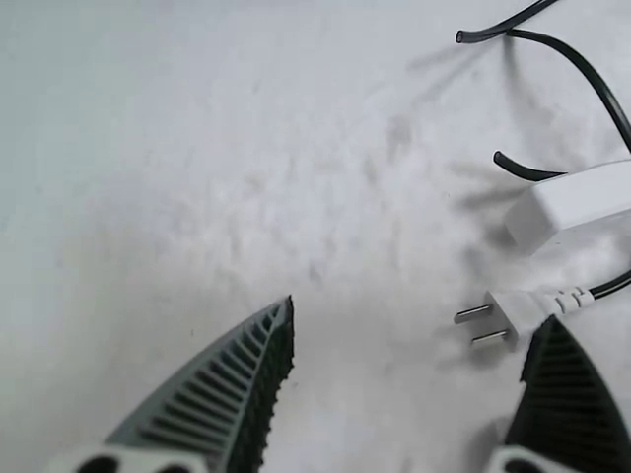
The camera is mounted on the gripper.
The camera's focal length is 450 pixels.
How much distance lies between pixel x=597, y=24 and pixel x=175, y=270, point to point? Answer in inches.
around 8.9 in
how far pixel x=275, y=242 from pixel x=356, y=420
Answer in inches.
around 3.0 in
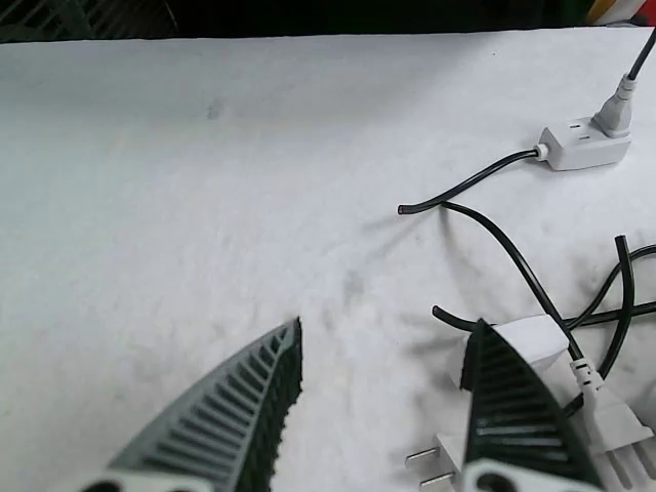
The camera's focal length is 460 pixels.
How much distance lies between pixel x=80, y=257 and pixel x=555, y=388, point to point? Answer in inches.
around 9.3 in
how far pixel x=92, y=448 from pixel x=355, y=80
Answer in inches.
around 10.1 in
